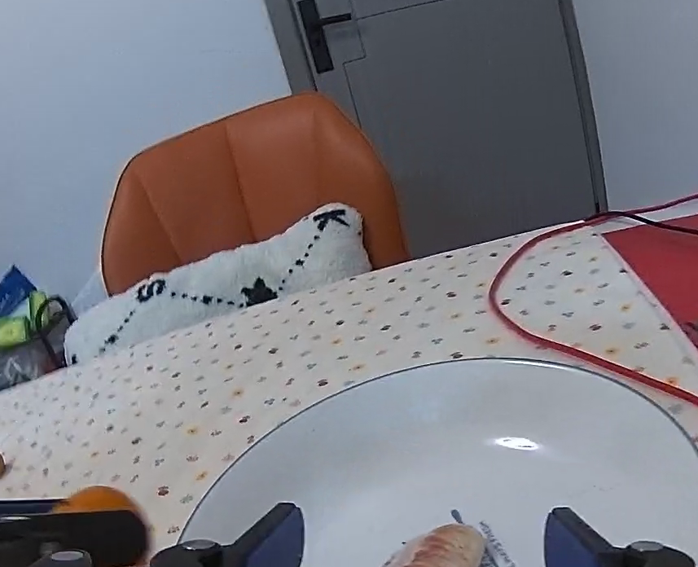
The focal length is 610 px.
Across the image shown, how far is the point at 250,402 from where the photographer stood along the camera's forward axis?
0.40 metres

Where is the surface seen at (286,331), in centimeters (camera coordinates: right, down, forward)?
(-5.1, 3.8, 48.8)

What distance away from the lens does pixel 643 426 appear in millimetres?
215

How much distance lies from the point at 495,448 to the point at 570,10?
5.860ft

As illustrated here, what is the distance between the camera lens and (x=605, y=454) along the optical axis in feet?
0.73

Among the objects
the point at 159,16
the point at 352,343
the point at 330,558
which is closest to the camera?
the point at 330,558

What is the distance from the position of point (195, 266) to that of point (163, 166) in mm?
209

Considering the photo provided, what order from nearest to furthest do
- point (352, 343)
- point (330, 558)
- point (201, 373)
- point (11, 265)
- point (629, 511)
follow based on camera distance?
point (629, 511) < point (330, 558) < point (352, 343) < point (201, 373) < point (11, 265)

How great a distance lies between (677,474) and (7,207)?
7.347ft

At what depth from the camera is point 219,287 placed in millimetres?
871

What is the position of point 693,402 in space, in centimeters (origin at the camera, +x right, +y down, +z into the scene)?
(16.5, 5.4, 25.5)

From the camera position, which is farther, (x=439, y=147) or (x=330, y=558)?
(x=439, y=147)

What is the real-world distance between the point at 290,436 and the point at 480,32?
67.21 inches

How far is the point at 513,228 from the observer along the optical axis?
1937 mm

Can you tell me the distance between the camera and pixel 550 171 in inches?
73.38

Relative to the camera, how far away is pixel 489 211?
192.1 cm

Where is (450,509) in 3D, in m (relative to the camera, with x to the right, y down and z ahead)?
(0.043, 0.097, 0.246)

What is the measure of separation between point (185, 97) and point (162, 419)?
159.8 cm

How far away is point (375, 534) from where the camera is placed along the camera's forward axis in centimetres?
24.6

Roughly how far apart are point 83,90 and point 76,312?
2.571 feet

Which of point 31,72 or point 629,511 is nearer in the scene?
point 629,511

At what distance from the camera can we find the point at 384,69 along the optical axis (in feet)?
5.79
